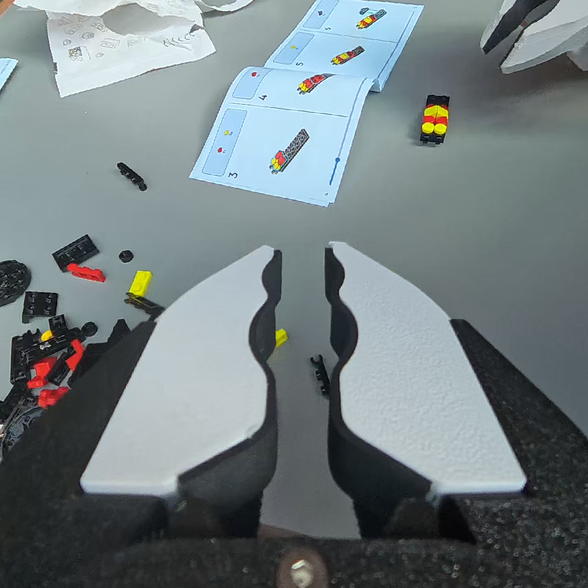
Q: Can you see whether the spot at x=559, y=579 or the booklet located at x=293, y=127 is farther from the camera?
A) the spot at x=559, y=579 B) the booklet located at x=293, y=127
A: B
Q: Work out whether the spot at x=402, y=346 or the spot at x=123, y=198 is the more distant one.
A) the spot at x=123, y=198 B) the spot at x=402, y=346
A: A
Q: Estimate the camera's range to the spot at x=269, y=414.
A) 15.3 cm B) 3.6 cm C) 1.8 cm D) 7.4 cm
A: D
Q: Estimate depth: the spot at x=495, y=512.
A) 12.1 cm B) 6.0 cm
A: B
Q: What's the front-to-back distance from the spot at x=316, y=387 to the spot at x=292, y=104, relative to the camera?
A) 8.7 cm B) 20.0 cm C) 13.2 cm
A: A
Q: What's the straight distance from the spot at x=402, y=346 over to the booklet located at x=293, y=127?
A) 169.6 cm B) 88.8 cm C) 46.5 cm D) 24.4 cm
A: D
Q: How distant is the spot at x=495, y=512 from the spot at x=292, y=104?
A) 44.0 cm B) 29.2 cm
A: B
